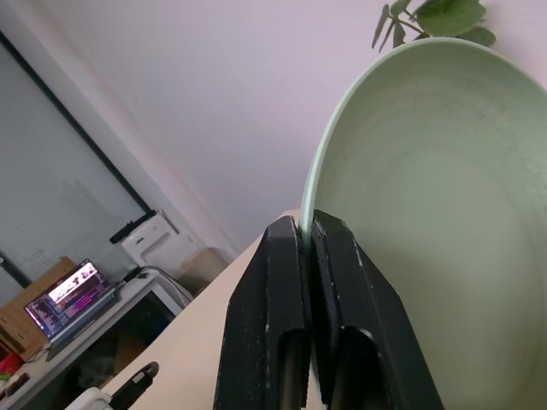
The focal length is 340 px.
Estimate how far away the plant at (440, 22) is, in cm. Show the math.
Real span ≈ 15.2 cm
Edges: (377, 26), (482, 21)
Apparent span = √((482 - 377)² + (26 - 21)²) = 105 px
Depth = focal length · real span / apparent span = 340 · 15.2 / 105 = 49.2 cm
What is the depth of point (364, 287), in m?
0.065
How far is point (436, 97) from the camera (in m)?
0.140
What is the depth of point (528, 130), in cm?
15.7
